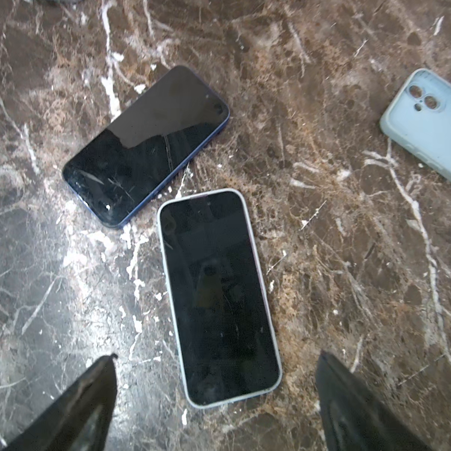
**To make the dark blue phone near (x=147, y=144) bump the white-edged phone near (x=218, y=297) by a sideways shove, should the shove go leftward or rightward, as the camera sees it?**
rightward

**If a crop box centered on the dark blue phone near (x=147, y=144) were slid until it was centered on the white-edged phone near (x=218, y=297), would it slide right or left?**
right

